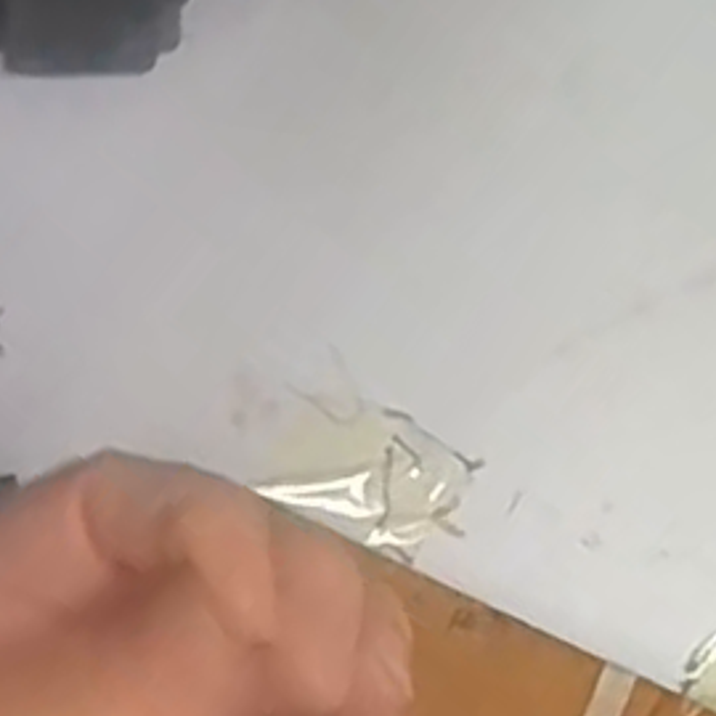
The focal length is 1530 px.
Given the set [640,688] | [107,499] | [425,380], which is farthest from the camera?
[425,380]

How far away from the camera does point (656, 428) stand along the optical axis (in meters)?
0.46

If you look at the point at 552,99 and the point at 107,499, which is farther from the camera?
the point at 552,99

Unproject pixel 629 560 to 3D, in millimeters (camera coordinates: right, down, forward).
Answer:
(80, 59, 445)

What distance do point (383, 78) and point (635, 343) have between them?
12.1 cm

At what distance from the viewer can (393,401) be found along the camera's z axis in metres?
0.46

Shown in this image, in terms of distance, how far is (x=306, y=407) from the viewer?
462mm

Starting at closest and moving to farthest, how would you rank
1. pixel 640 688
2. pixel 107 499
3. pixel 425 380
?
pixel 107 499, pixel 640 688, pixel 425 380

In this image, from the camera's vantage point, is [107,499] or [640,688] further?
[640,688]

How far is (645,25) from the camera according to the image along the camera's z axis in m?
0.51

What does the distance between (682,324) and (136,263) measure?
17.1cm

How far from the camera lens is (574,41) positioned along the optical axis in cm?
50.6

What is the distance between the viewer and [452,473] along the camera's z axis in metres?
0.45

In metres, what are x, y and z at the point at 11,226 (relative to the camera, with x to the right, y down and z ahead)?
(-0.109, -0.041, 0.485)

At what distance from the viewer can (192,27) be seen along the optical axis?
0.50 m

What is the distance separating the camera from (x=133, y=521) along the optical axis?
0.21 m

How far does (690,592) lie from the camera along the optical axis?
441 millimetres

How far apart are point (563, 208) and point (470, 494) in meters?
0.10

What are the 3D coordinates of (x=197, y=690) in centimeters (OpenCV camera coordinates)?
(-2.1, 4.3, 19.8)

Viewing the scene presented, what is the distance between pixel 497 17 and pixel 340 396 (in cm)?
14.2

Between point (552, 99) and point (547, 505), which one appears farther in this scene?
point (552, 99)

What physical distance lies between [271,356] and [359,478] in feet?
0.16
